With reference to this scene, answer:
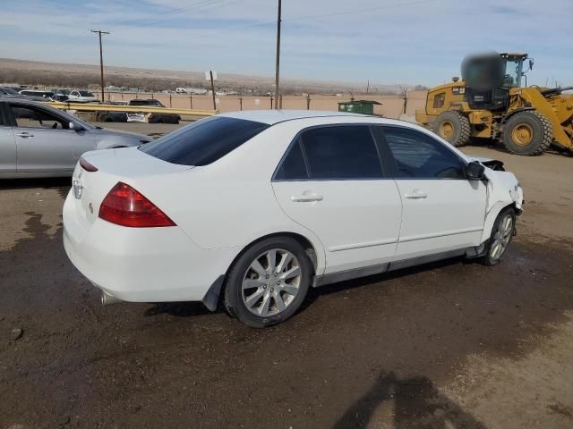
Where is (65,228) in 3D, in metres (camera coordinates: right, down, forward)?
(-1.65, 0.10, 3.68)

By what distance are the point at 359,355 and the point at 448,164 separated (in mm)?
2198

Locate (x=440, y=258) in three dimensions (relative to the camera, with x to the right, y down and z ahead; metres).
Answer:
(1.48, 0.43, 4.74)

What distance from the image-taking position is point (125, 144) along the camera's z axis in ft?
27.2

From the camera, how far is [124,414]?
105 inches

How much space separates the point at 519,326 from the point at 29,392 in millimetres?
3552

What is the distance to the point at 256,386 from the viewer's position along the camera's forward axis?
117 inches

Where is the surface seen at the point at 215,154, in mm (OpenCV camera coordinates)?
(-508, -431, 3502)

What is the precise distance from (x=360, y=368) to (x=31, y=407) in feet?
6.38

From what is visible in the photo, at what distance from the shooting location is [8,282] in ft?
13.9

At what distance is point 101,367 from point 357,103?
26901 mm

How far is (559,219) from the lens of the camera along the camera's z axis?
25.3 feet

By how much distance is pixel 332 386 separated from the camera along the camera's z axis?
3004 millimetres

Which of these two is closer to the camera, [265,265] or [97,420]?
[97,420]

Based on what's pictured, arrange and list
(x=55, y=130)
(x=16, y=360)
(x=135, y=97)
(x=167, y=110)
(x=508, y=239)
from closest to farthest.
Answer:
(x=16, y=360), (x=508, y=239), (x=55, y=130), (x=167, y=110), (x=135, y=97)

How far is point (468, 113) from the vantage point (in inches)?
667

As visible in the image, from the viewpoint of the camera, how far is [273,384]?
3008 millimetres

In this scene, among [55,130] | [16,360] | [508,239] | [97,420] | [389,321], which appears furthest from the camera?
[55,130]

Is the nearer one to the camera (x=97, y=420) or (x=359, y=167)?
(x=97, y=420)

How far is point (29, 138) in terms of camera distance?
300 inches

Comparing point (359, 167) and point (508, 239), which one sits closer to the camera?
point (359, 167)

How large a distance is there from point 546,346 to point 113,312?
3303 mm

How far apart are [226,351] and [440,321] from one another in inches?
70.1
